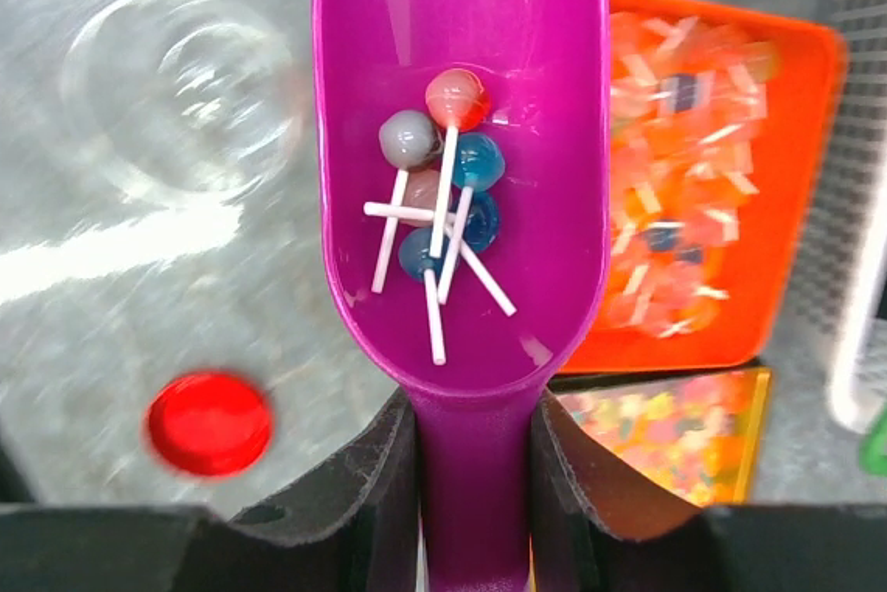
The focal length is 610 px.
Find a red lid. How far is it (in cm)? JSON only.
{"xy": [208, 423], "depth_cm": 33.6}
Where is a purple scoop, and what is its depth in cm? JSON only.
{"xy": [457, 22], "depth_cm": 13.3}
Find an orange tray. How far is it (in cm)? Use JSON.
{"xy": [673, 350], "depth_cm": 36.9}
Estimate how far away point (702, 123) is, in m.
0.345
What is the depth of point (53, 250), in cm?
28.8
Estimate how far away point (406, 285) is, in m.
0.132
